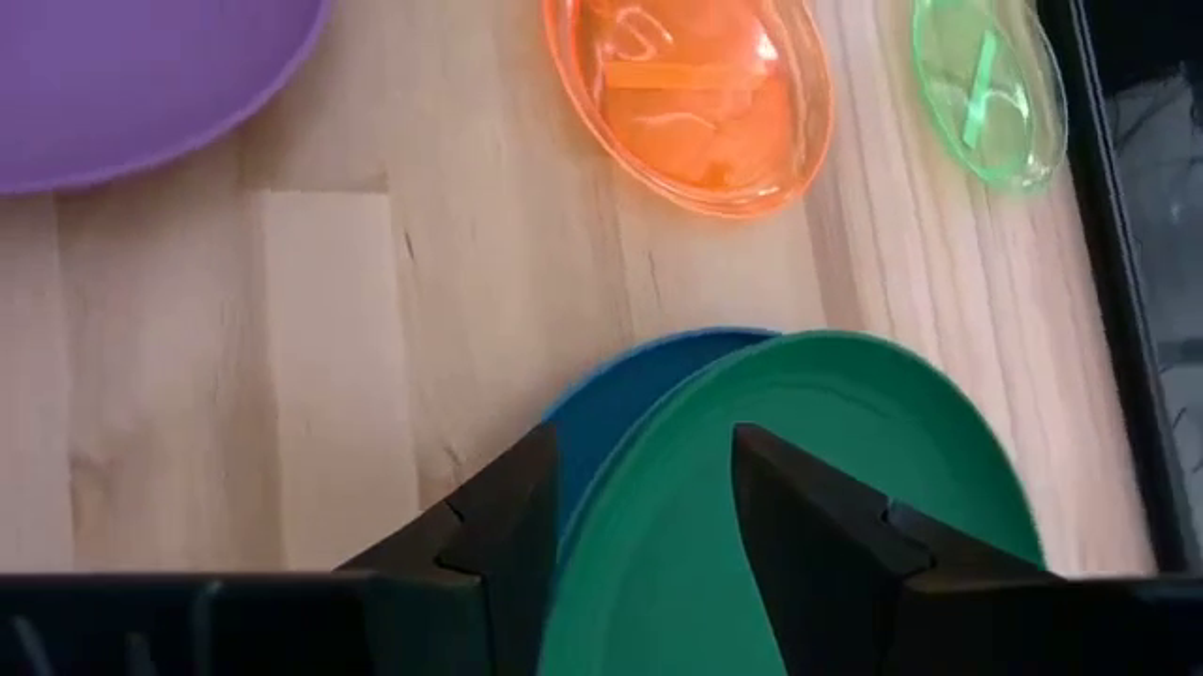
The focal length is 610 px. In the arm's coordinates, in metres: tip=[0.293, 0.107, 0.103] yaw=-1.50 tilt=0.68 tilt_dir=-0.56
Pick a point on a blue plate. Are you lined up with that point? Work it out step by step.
Blue plate: pixel (640, 376)
Spot straight below the gripper: (479, 446)
Error right in the picture ≈ 0.060 m
Error up in the picture ≈ 0.027 m
Picture right, in the arm's axes = (cos(yaw), sin(yaw)) = (cos(-1.50), sin(-1.50)) = (0.071, -0.997)
Picture up, in the arm's axes = (-sin(yaw), cos(yaw)) = (0.997, 0.071)
Move = error right × picture right + error up × picture up = 0.060 × (0.071, -0.997) + 0.027 × (0.997, 0.071) = (0.031, -0.058) m
New position = tip + move = (0.293, 0.107) + (0.031, -0.058) = (0.324, 0.049) m
Distance to move = √(0.031² + (-0.058)²) = 0.066 m
Lined up (within 0.02 m)? 0.066 ≥ 0.02, so no
